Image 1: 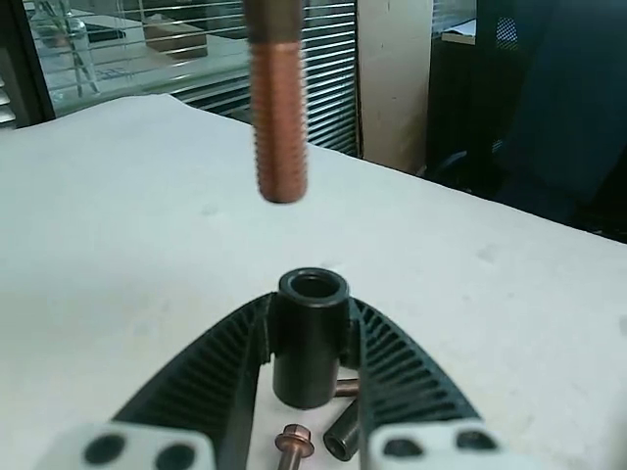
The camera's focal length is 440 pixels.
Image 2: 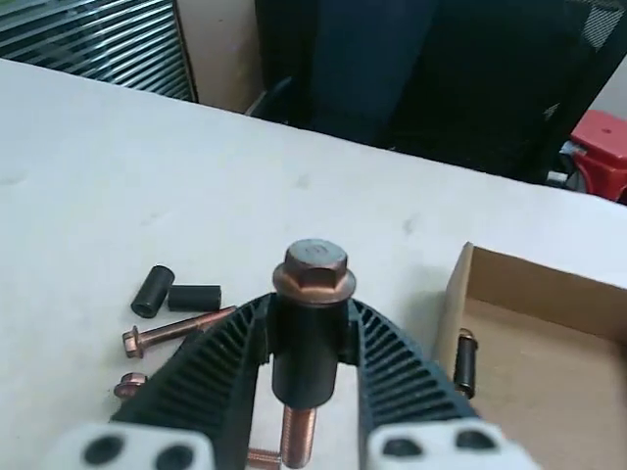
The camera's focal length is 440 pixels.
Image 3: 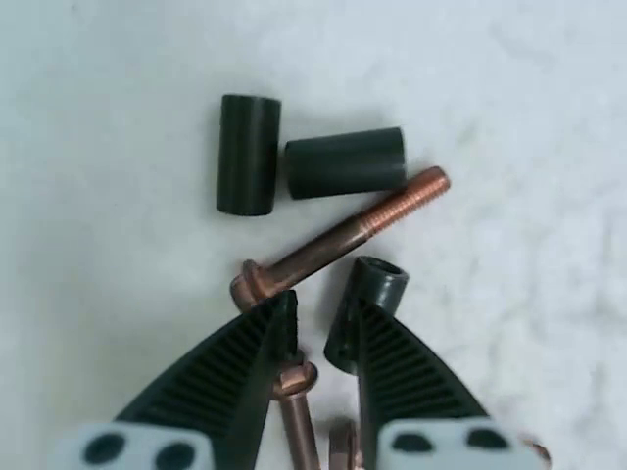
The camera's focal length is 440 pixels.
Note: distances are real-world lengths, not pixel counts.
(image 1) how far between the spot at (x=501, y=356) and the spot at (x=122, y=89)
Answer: about 90.5 cm
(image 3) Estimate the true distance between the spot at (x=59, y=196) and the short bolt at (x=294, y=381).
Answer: about 10.1 cm
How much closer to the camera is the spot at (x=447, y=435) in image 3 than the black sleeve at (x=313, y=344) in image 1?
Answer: 5.1 cm
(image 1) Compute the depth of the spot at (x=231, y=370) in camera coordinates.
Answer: about 9.8 cm
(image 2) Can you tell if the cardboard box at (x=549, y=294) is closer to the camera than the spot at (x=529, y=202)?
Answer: yes
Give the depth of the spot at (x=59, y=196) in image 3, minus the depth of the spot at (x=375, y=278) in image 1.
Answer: -20.5 cm
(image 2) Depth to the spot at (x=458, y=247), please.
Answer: about 38.4 cm
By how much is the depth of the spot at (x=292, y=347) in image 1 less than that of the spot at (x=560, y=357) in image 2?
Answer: 17.8 cm
